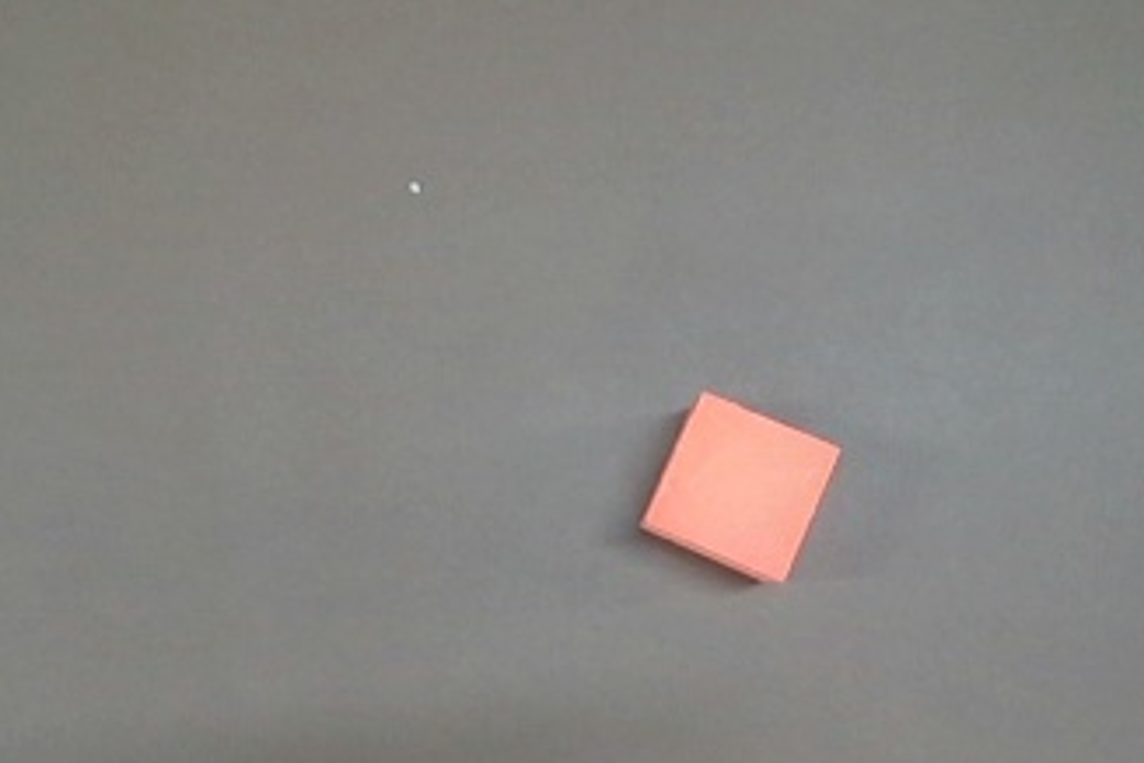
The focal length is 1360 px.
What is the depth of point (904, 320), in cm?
60.8
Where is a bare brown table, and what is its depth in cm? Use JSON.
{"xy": [131, 442], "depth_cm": 61.9}
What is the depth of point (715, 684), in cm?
61.4
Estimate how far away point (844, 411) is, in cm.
61.0
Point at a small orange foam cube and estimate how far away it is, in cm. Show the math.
Location: (743, 488)
Opposite edges: (665, 457), (813, 520)
Size in pixels = sqrt((813 - 665)**2 + (520 - 457)**2) = 161 px
Physical size ~ 6.6 cm
Depth = focal length * physical size / size in pixels = 1360 * 6.6 / 161 = 55.8 cm
